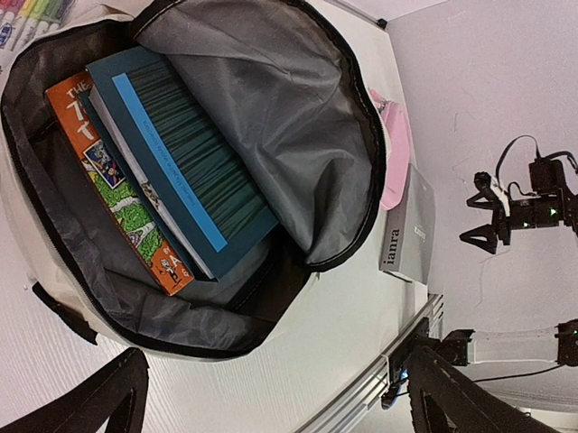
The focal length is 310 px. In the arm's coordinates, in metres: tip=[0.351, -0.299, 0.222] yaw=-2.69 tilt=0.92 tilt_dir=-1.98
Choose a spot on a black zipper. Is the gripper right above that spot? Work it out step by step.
Black zipper: pixel (328, 27)
Going straight down, the gripper lands at: (125, 292)
Error right in the image ≈ 0.103 m
Error up in the image ≈ 0.214 m
Image right, in the arm's axes = (cos(yaw), sin(yaw)) = (cos(-2.69), sin(-2.69)) = (-0.900, -0.436)
Image up, in the arm's axes = (-sin(yaw), cos(yaw)) = (0.436, -0.900)
Move = error right * image right + error up * image up = 0.103 * (-0.900, -0.436) + 0.214 * (0.436, -0.900) = (0.001, -0.238) m
New position = tip + move = (0.351, -0.299) + (0.001, -0.238) = (0.352, -0.537) m
Distance to move = sqrt(0.001^2 + (-0.238)^2) = 0.238 m
Lined up (within 0.02 m)? 0.238 >= 0.02, so no
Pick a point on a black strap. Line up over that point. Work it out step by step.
Black strap: pixel (75, 322)
Going straight down, the gripper lands at: (125, 292)
Error right in the image ≈ -0.042 m
Error up in the image ≈ -0.026 m
Image right, in the arm's axes = (cos(yaw), sin(yaw)) = (cos(-2.69), sin(-2.69)) = (-0.900, -0.436)
Image up, in the arm's axes = (-sin(yaw), cos(yaw)) = (0.436, -0.900)
Move = error right * image right + error up * image up = -0.042 * (-0.900, -0.436) + (-0.026) * (0.436, -0.900) = (0.026, 0.042) m
New position = tip + move = (0.351, -0.299) + (0.026, 0.042) = (0.377, -0.257) m
Distance to move = sqrt(0.026^2 + 0.042^2) = 0.049 m
Lined up before moving (within 0.02 m)? 0.049 >= 0.02, so no
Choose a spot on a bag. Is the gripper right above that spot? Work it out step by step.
Bag: pixel (274, 74)
Going straight down, the gripper lands at: (125, 292)
Error right in the image ≈ 0.071 m
Error up in the image ≈ 0.165 m
Image right, in the arm's axes = (cos(yaw), sin(yaw)) = (cos(-2.69), sin(-2.69)) = (-0.900, -0.436)
Image up, in the arm's axes = (-sin(yaw), cos(yaw)) = (0.436, -0.900)
Move = error right * image right + error up * image up = 0.071 * (-0.900, -0.436) + 0.165 * (0.436, -0.900) = (0.008, -0.179) m
New position = tip + move = (0.351, -0.299) + (0.008, -0.179) = (0.359, -0.478) m
Distance to move = sqrt(0.008^2 + (-0.179)^2) = 0.179 m
Lined up (within 0.02 m)? 0.179 >= 0.02, so no
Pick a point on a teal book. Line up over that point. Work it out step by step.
Teal book: pixel (195, 180)
Going straight down, the gripper lands at: (125, 292)
Error right in the image ≈ 0.033 m
Error up in the image ≈ 0.083 m
Image right, in the arm's axes = (cos(yaw), sin(yaw)) = (cos(-2.69), sin(-2.69)) = (-0.900, -0.436)
Image up, in the arm's axes = (-sin(yaw), cos(yaw)) = (0.436, -0.900)
Move = error right * image right + error up * image up = 0.033 * (-0.900, -0.436) + 0.083 * (0.436, -0.900) = (0.006, -0.089) m
New position = tip + move = (0.351, -0.299) + (0.006, -0.089) = (0.357, -0.388) m
Distance to move = sqrt(0.006^2 + (-0.089)^2) = 0.089 m
Lined up before moving (within 0.02 m)? 0.089 >= 0.02, so no
